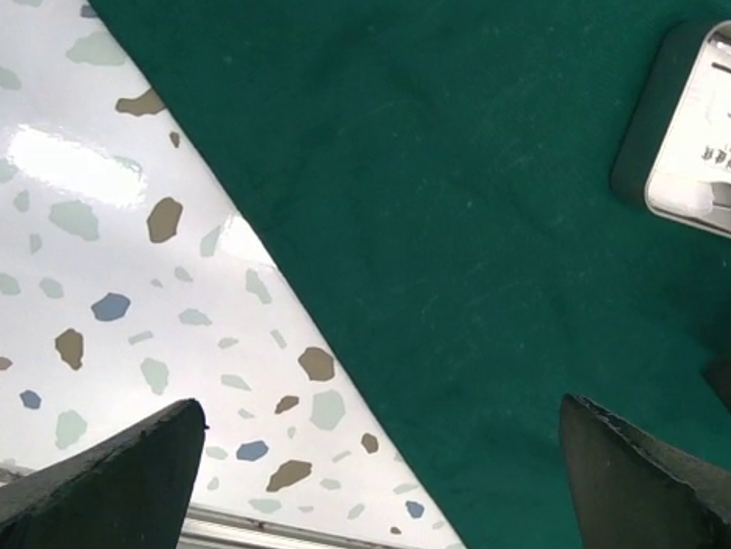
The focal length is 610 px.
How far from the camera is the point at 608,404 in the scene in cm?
34.7

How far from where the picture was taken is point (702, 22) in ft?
0.878

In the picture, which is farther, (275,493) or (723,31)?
(275,493)

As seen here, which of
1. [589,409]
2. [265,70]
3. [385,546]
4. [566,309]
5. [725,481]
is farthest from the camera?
[385,546]

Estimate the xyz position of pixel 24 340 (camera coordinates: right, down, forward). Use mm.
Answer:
(-145, 29, 268)

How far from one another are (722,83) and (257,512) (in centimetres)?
31.5

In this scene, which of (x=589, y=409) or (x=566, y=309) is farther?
(x=566, y=309)

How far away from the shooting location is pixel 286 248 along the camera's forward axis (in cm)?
27.5

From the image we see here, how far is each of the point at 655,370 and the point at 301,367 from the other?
20.8 cm

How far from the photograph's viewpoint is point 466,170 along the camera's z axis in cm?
27.9

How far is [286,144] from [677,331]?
0.800ft

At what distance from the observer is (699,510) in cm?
7.5

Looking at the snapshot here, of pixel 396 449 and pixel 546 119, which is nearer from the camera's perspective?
pixel 546 119

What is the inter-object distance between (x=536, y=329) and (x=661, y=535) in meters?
0.237

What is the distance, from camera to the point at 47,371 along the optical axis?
10.82 inches

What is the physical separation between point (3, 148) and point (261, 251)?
10.3 centimetres

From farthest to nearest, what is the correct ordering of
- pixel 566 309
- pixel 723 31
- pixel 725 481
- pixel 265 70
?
pixel 566 309 > pixel 723 31 > pixel 265 70 > pixel 725 481

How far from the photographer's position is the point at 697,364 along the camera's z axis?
351mm

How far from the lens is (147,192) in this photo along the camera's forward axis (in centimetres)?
25.7

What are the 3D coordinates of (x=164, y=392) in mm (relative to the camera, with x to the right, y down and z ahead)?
(-94, 55, 289)

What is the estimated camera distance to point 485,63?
26.4cm

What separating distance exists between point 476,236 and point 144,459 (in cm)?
20.7

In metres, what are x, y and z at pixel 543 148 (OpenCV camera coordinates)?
(0.084, -0.059, 0.282)
